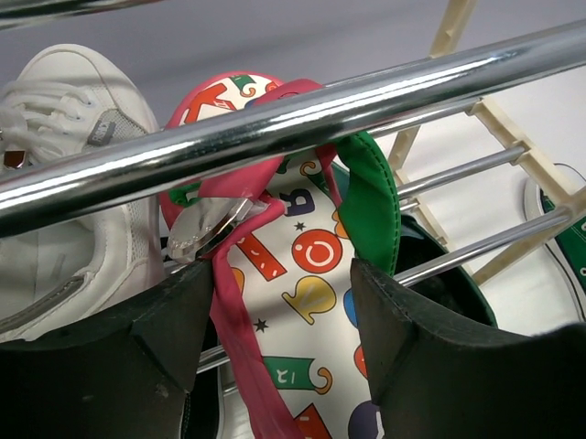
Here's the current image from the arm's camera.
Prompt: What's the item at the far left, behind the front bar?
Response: a white sneaker

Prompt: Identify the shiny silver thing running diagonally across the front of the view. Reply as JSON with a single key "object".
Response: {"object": "metal rack bar"}

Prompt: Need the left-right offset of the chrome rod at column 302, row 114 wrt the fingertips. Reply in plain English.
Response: Looks like 8 mm to the right.

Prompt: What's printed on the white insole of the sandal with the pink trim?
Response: It has colourful letters and playful shapes, including small dark stars.

